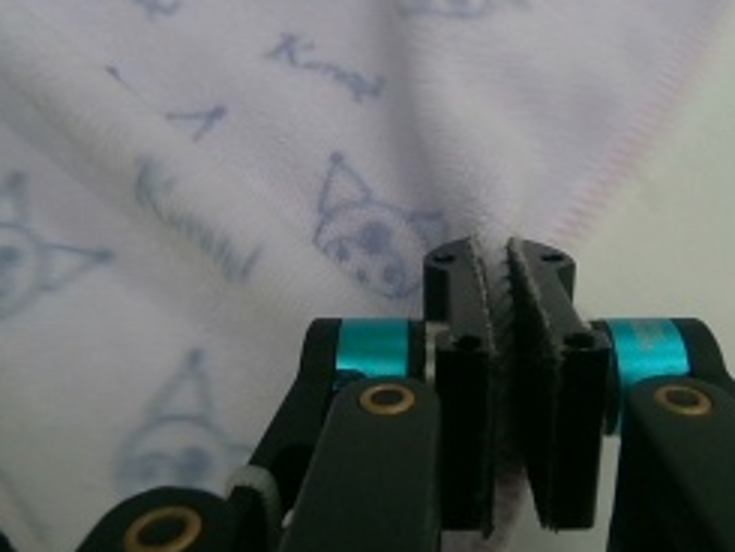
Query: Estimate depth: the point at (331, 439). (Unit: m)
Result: 0.062 metres
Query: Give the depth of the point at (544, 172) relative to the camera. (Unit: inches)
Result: 4.4 inches
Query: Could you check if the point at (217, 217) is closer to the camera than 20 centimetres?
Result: yes
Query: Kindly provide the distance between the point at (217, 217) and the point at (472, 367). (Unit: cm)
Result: 5.5 centimetres
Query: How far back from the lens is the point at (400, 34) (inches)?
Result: 5.4 inches
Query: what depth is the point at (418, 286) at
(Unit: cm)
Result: 10.3 centimetres
